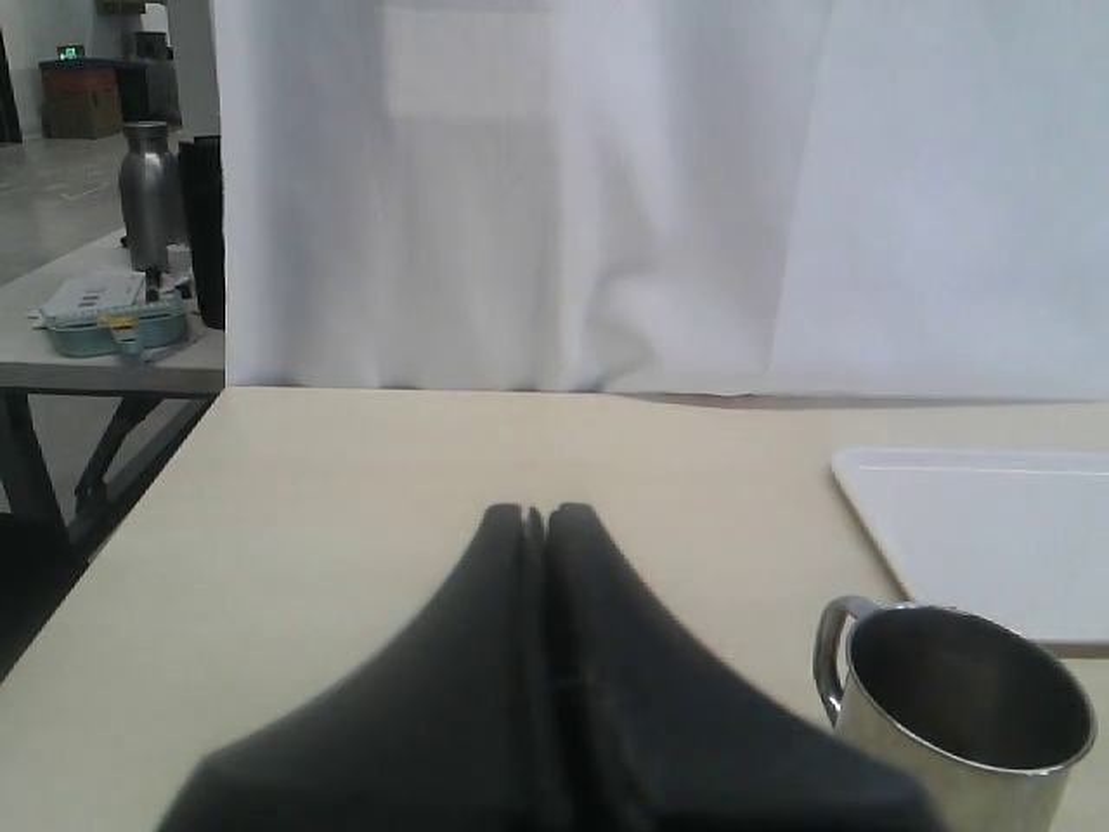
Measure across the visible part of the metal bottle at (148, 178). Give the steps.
True size ≈ 17.8 cm
Edges: (142, 121), (159, 267)
Size in pixels = √((159 − 142)² + (267 − 121)²) = 147 px
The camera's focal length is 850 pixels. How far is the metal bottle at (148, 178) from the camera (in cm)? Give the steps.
Distance from the camera = focal length × true size ÷ size in pixels = 850 × 17.8 ÷ 147 = 102.9 cm
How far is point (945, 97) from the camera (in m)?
0.621
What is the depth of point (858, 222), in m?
0.658
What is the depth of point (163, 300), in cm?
92.8
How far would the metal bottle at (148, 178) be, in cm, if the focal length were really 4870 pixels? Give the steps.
Distance from the camera = focal length × true size ÷ size in pixels = 4870 × 17.8 ÷ 147 = 589.7 cm
